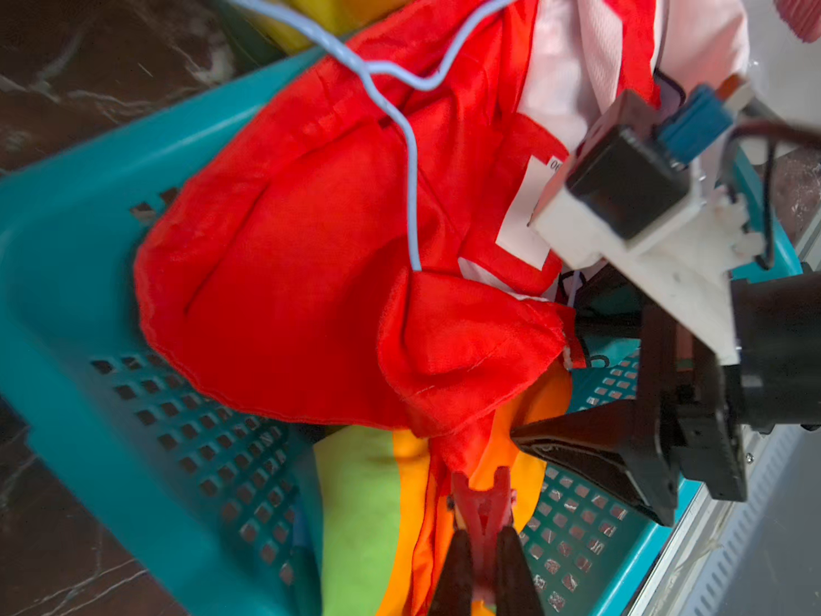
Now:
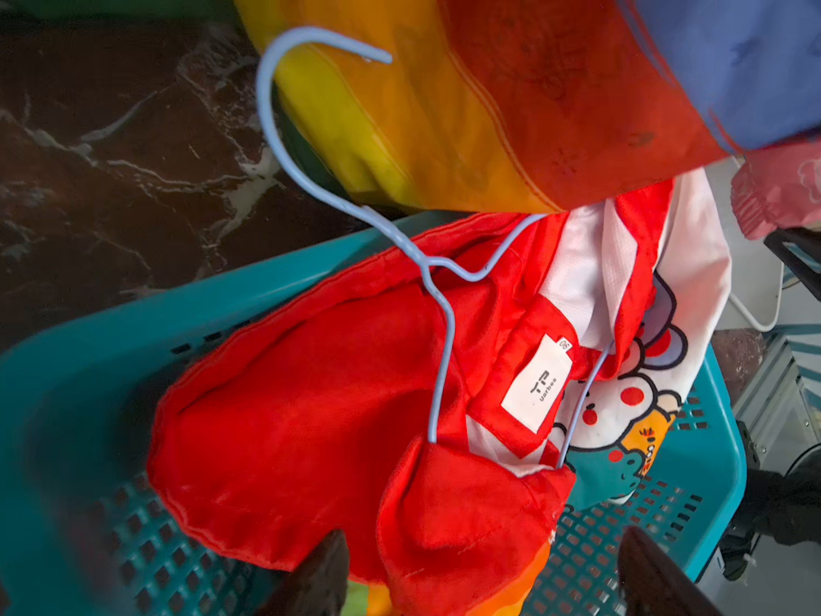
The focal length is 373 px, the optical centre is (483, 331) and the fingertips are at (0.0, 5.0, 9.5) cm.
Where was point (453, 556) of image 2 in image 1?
[462, 374]
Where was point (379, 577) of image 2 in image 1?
[400, 421]
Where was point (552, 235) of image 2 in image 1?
[520, 39]
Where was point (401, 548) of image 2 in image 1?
[407, 371]
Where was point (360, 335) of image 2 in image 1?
[331, 189]
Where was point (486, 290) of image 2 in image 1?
[447, 104]
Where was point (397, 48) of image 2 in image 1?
out of view
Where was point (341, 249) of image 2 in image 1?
[274, 78]
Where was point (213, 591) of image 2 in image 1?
[249, 454]
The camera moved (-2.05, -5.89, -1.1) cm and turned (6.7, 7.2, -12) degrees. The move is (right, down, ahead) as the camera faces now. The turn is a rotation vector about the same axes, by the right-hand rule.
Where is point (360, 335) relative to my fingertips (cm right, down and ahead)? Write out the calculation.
Same point in image 1: (331, 189)
Lens distortion: small
Without the rotation = (331, 189) rotated by (-6.7, -7.2, 12) degrees = (311, 197)
Shift in y = 197 - 335 = -138 px
Pixels from centre = 197 - 331 = -134 px
Depth = (focal length · move down - pixels from centre · move ahead) / shift = (373 · (-5.89) - (-134) · (-1.1)) / (-138) = (-2196.97 - 147.4) / (-138) = -2344.37 / (-138) = 17.0 cm
Right of the camera = (x - centre x) · depth / focal length = (360 - 483) · 17.0 / 373 = -5.6 cm
Down from the camera = (y - centre y) · depth / focal length = (335 - 331) · 17.0 / 373 = 0.2 cm
From the fingertips = (right, down, depth) - fingertips = (-5.6, 0.2, 17.0) - (0.0, 5.0, 9.5) = (-5.6, -4.8, 7.5) cm
Between the fingers? no
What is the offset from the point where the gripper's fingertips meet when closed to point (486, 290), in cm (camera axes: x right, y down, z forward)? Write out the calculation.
Same point in image 1: (447, 104)
Lens distortion: small
Without the rotation = (447, 104) rotated by (-6.7, -7.2, 12) degrees = (445, 151)
Shift in y = 151 - 290 = -139 px
Pixels from centre = 151 - 331 = -180 px
Depth = (focal length · move down - pixels from centre · move ahead) / shift = (373 · (-5.89) - (-180) · (-1.1)) / (-139) = (-2196.97 - 198) / (-139) = -2394.97 / (-139) = 17.2 cm
Right of the camera = (x - centre x) · depth / focal length = (486 - 483) · 17.2 / 373 = 0.1 cm
Down from the camera = (y - centre y) · depth / focal length = (290 - 331) · 17.2 / 373 = -1.9 cm
From the fingertips = (right, down, depth) - fingertips = (0.1, -1.9, 17.2) - (0.0, 5.0, 9.5) = (0.1, -6.9, 7.7) cm
Between the fingers? no
